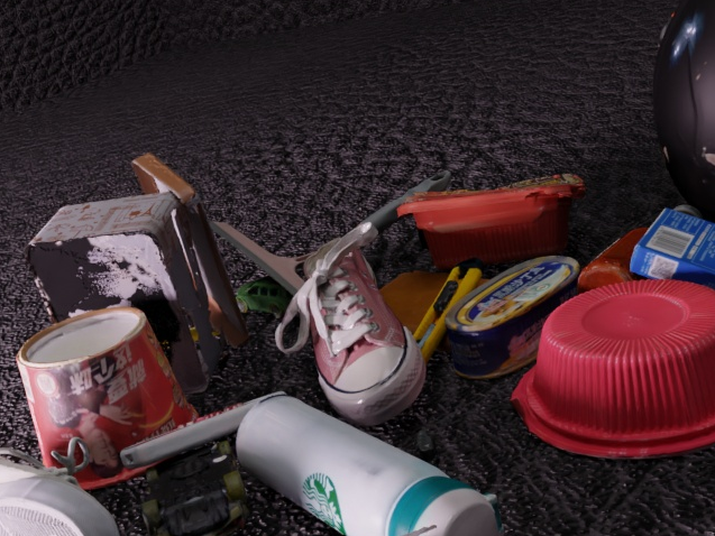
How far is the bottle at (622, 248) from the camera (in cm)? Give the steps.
Edges: (582, 292), (687, 204)
Real size across the view ~ 12.2 cm
Size in pixels = sqrt((687 - 582)**2 + (292 - 204)**2) = 137 px
Focal length ~ 1030 px
Depth = focal length * real size / size in pixels = 1030 * 12.2 / 137 = 91.7 cm
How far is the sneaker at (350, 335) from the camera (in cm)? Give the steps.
Edges: (321, 247), (382, 423)
Real size across the view ~ 15.8 cm
Size in pixels = sqrt((382 - 321)**2 + (423 - 247)**2) = 186 px
Depth = focal length * real size / size in pixels = 1030 * 15.8 / 186 = 87.5 cm
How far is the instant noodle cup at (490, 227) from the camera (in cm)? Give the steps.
Edges: (398, 215), (584, 190)
Real size across the view ~ 18.4 cm
Size in pixels = sqrt((584 - 398)**2 + (215 - 190)**2) = 188 px
Depth = focal length * real size / size in pixels = 1030 * 18.4 / 188 = 100.8 cm
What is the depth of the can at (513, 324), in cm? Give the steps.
Edges: (449, 351), (580, 268)
Real size across the view ~ 13.2 cm
Size in pixels = sqrt((580 - 449)**2 + (351 - 268)**2) = 155 px
Depth = focal length * real size / size in pixels = 1030 * 13.2 / 155 = 87.7 cm
